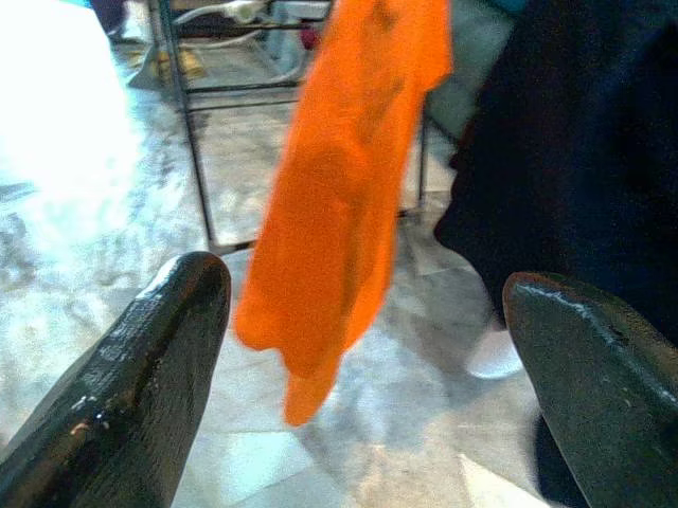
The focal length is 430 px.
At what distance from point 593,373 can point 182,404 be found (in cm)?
6.8

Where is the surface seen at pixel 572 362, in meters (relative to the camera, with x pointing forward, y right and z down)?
(0.075, 0.041, 0.020)

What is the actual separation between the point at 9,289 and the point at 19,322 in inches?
3.70

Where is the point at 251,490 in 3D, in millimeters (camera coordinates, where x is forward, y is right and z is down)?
(667, -142, 378)

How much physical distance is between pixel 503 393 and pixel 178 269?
2.898 ft

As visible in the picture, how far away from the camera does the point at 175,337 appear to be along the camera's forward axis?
0.07 m

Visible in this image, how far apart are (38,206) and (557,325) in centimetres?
122.9

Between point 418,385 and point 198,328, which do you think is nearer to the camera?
point 198,328

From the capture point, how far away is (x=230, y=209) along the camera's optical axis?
43.59 inches

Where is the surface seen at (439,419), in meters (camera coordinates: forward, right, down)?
(0.788, 0.181, 0.313)

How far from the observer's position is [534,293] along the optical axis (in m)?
0.09

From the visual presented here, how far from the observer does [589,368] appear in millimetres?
70

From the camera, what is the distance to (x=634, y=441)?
2.45 inches

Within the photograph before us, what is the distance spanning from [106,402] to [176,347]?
0.01 meters

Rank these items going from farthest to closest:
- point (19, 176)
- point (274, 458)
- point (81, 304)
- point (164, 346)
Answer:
point (19, 176) → point (81, 304) → point (274, 458) → point (164, 346)

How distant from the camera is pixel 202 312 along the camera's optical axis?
76 mm

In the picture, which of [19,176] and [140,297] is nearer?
[140,297]

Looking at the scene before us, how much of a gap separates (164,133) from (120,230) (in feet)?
1.41

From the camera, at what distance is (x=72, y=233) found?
982 mm

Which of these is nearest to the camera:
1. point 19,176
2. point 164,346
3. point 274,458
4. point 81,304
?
point 164,346

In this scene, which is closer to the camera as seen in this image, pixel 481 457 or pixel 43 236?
pixel 481 457

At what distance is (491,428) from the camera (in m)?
0.79

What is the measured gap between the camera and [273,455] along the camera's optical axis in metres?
0.71
